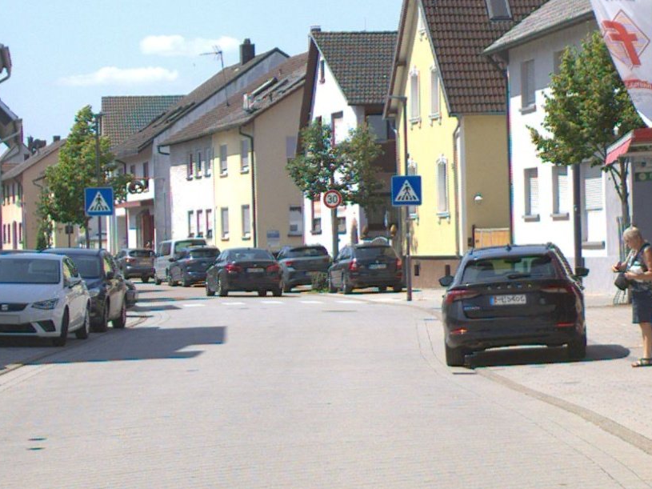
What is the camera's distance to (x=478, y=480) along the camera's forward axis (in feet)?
59.0

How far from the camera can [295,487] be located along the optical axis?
1748 centimetres

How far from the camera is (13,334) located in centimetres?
4311

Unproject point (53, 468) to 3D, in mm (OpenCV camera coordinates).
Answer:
(-1966, 1606, 19779)

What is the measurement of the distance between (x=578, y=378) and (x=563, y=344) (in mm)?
3169

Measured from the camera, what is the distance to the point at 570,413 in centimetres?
2507

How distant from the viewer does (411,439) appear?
21515 millimetres

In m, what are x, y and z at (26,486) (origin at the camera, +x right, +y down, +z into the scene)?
(-2.00, 1.61, 18.34)

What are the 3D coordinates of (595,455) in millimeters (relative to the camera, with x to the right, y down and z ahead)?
(1967, 1527, 19940)

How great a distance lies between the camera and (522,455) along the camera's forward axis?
19822 millimetres

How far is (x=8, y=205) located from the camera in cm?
6569

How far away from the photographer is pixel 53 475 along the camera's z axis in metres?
18.9

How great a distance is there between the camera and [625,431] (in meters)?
22.4
